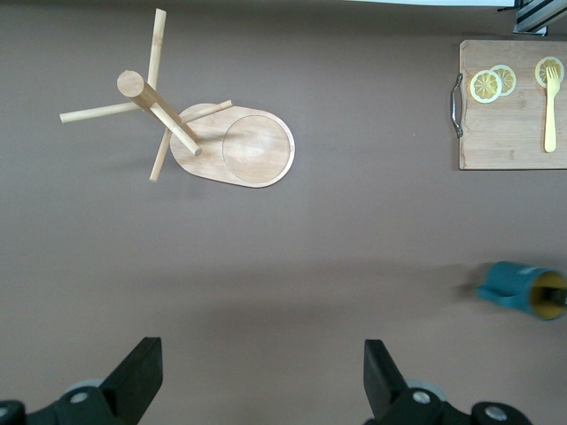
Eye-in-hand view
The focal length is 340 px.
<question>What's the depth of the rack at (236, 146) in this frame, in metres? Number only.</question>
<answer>0.606</answer>
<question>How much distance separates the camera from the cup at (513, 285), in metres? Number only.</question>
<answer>0.589</answer>
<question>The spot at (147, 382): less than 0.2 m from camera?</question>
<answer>yes</answer>
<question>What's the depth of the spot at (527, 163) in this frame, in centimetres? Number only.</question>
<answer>65.4</answer>
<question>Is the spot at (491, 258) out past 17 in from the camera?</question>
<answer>yes</answer>
